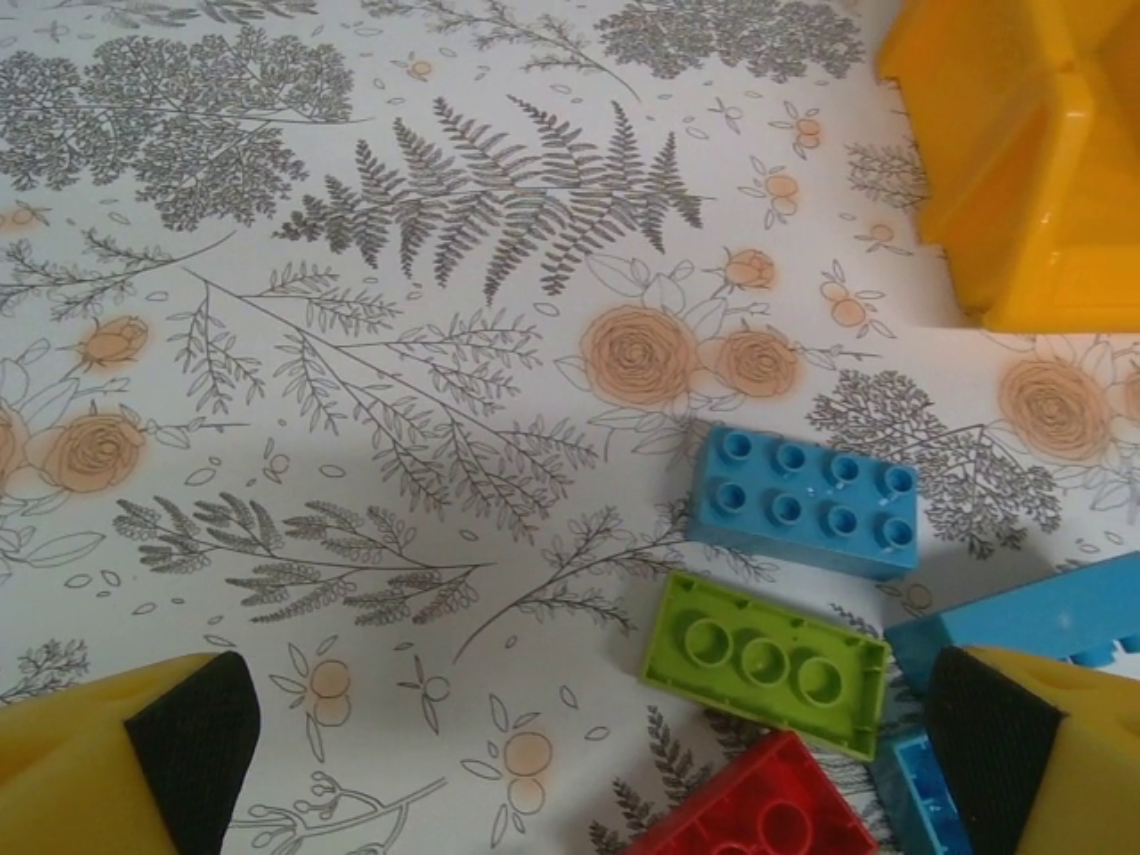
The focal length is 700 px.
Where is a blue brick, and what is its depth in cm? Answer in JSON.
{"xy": [802, 503], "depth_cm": 19.6}
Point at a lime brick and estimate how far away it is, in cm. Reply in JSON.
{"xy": [766, 663], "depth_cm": 19.1}
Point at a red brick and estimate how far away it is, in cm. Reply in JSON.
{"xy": [757, 820], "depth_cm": 16.3}
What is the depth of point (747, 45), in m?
0.307
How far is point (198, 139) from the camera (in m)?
0.266
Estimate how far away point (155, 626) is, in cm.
19.3
